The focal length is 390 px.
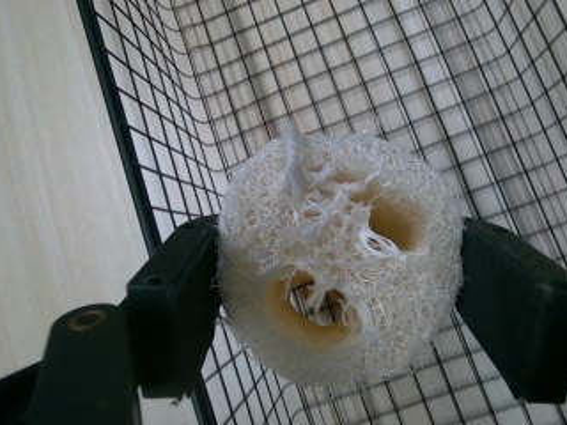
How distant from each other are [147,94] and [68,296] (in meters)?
0.11

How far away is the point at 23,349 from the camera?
20.7cm

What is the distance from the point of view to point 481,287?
3.16 inches

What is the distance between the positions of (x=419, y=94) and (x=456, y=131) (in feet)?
0.08

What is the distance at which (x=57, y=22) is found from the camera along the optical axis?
22.1cm

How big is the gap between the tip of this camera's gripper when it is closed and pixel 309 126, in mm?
89

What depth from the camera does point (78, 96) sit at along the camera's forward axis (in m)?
0.21

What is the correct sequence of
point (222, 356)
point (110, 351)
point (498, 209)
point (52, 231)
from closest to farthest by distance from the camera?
point (110, 351) → point (498, 209) → point (222, 356) → point (52, 231)

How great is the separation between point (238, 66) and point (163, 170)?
2.58 inches

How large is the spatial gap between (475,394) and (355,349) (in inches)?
4.85

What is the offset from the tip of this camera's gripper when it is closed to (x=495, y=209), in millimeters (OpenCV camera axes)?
(80, -8, 55)

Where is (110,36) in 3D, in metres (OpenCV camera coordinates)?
(-0.094, -0.096, 0.213)

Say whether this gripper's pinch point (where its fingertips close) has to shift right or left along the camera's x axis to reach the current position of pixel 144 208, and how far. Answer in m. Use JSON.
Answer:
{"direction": "left", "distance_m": 0.054}

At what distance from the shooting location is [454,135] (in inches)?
6.80

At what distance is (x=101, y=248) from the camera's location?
203mm

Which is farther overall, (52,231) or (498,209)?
(52,231)

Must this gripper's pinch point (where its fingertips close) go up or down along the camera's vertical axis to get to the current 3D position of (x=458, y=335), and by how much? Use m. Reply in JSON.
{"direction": "down", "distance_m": 0.048}

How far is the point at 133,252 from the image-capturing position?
20.0 centimetres

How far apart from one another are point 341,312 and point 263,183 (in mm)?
31

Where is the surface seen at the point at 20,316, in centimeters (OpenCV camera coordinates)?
(-13.9, 5.5, 20.9)

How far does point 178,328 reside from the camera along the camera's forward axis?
0.07m

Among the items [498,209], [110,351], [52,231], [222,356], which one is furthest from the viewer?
[52,231]

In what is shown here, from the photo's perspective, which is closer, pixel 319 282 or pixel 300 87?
pixel 319 282

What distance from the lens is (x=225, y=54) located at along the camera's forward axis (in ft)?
0.65

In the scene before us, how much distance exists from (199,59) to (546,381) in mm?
197

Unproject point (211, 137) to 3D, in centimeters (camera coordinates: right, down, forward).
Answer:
(-3.6, -3.8, 19.7)
